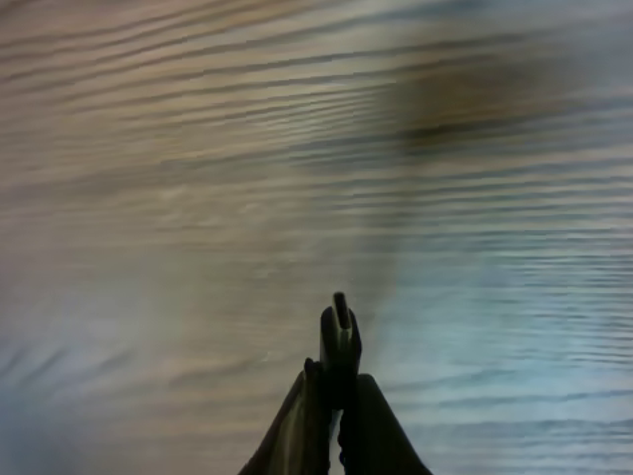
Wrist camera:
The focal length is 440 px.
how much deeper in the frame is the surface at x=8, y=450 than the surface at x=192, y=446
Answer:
approximately 7.6 centimeters
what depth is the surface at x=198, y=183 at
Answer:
approximately 17.2 centimeters
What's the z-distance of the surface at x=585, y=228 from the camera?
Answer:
approximately 12.6 centimeters
